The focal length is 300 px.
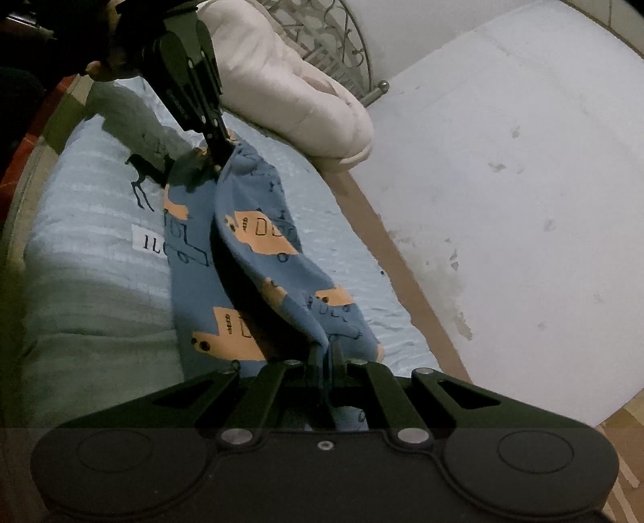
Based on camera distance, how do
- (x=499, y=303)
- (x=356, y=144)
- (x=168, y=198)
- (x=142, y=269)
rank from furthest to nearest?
(x=499, y=303)
(x=356, y=144)
(x=168, y=198)
(x=142, y=269)

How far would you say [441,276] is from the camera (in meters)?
1.408

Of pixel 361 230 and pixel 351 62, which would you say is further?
pixel 351 62

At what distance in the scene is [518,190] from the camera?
1.249 metres

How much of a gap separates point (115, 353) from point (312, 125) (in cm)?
74.0

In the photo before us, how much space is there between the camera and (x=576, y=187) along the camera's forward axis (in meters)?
1.074

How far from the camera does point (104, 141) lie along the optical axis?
170mm

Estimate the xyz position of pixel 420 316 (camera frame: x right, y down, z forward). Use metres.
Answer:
(0.338, 0.151, 1.033)

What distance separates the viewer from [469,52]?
4.762ft

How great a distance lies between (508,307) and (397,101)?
1433 mm

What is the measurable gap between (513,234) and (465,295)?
39.1 centimetres

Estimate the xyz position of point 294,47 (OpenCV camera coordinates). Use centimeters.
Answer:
(-16.9, -123.4, 127.9)

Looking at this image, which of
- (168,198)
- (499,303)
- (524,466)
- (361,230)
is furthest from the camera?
(499,303)

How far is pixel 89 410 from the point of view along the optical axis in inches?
3.49

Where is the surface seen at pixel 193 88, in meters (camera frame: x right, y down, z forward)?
(-0.100, -0.141, 0.179)

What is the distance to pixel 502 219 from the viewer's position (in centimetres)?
128.0

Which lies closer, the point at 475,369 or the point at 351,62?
the point at 475,369

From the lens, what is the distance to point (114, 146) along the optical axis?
18.0cm

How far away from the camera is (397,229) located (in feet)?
5.157

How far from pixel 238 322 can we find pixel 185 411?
0.129m

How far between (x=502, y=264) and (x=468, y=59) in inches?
55.77

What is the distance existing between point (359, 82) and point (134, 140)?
1874 millimetres
